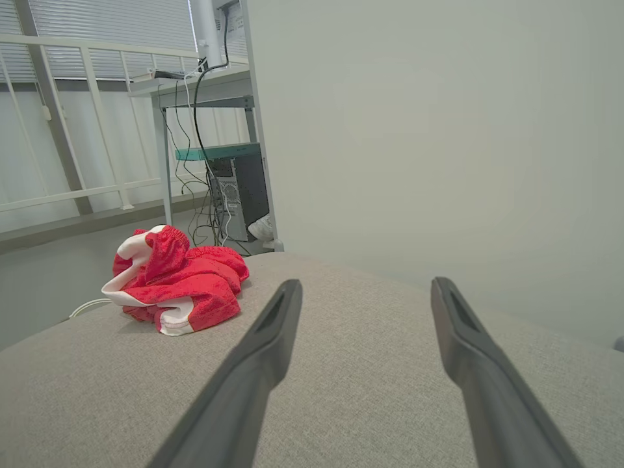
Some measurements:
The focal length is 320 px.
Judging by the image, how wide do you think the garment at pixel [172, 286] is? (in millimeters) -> About 103 mm across.
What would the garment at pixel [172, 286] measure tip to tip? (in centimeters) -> Probably 15.8 cm.
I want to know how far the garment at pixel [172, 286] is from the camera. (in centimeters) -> The camera is 36.1 cm from the garment at pixel [172, 286].
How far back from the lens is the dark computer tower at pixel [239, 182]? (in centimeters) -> The camera is 145.3 cm from the dark computer tower at pixel [239, 182].
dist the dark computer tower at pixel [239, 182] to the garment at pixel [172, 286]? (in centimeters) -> It comes to 117.8 cm.
